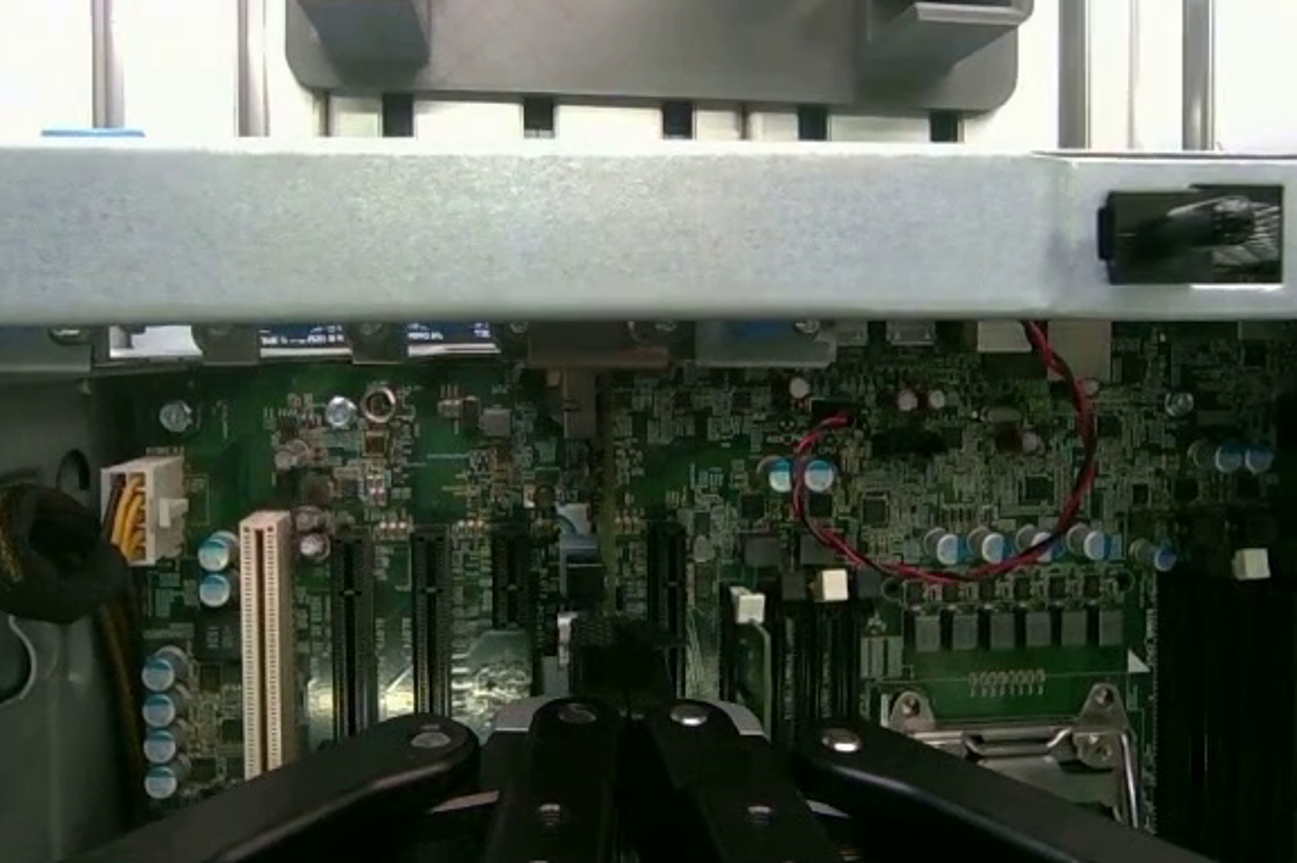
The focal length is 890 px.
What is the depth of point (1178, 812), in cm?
24.4
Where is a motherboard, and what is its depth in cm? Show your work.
Position in the image: (410, 531)
Opposite edges: (145, 567), (1163, 576)
Apparent span = √((1163 - 145)² + (576 - 567)²) = 1018 px
True span ≈ 27.5 cm
Depth = focal length · true span / apparent span = 890 · 27.5 / 1018 = 24.0 cm
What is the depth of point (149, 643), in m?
0.225
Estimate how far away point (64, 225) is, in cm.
7.9
